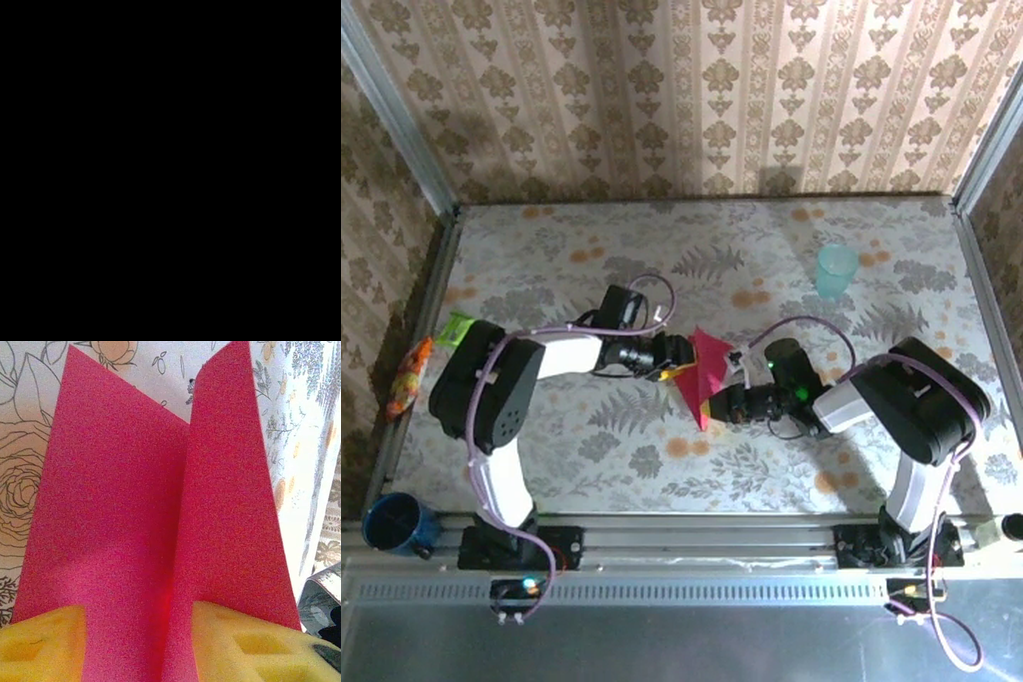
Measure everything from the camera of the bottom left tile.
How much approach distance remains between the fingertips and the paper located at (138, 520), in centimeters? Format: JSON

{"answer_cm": 2.9}

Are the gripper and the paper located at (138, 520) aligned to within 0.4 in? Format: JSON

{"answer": false}

